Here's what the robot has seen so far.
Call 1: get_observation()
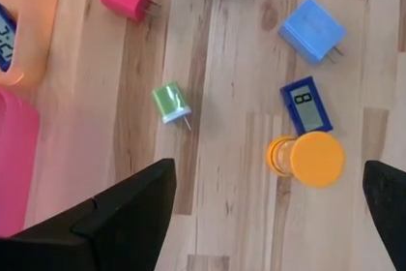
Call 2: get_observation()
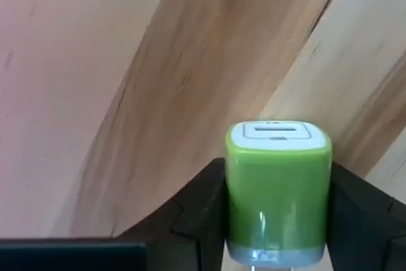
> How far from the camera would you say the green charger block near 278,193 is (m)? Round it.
0.08
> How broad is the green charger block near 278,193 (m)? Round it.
0.03
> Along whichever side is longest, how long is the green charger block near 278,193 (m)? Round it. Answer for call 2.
0.04
